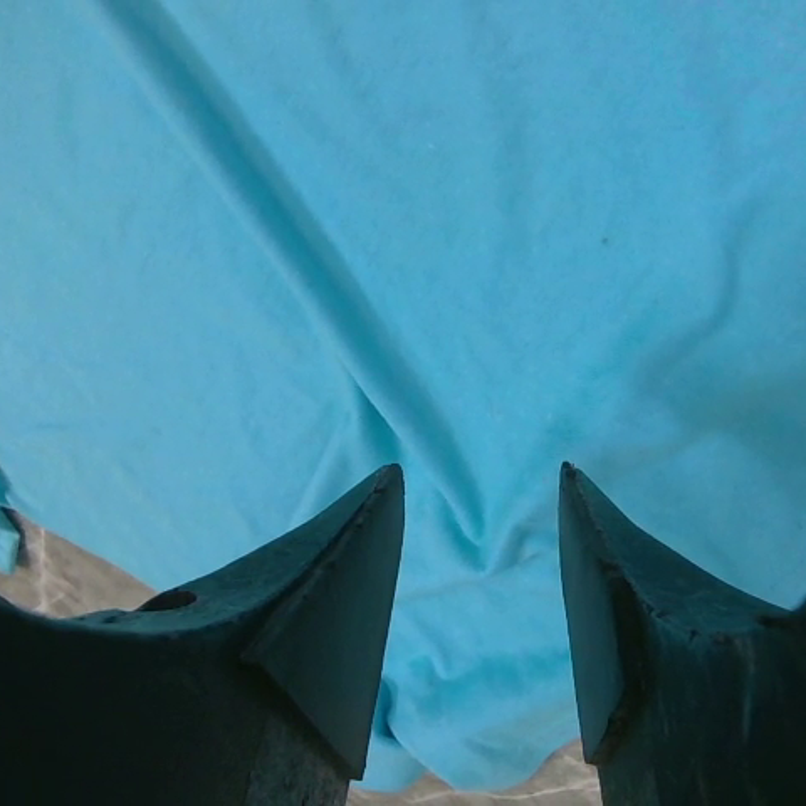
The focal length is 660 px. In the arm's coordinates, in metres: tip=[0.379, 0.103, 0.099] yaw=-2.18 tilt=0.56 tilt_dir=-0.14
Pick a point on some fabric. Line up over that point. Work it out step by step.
Fabric: at (692, 251)
Where the gripper would land: (557, 363)
Gap right in the picture ~ 0.041 m
Gap up in the picture ~ 0.039 m
Picture right, in the arm's axes = (cos(yaw), sin(yaw)) = (cos(-2.18), sin(-2.18)) = (-0.572, -0.820)
Picture up, in the arm's axes = (-sin(yaw), cos(yaw)) = (0.820, -0.572)
Move = gap right * picture right + gap up * picture up = 0.041 * (-0.572, -0.820) + 0.039 * (0.820, -0.572) = (0.009, -0.056) m
Goal = tip + move = (0.379, 0.103) + (0.009, -0.056) = (0.388, 0.047) m
Distance to move = sqrt(0.009**2 + (-0.056)**2) = 0.057 m
Lined up before the move (within 0.02 m)? 0.057 >= 0.02, so no
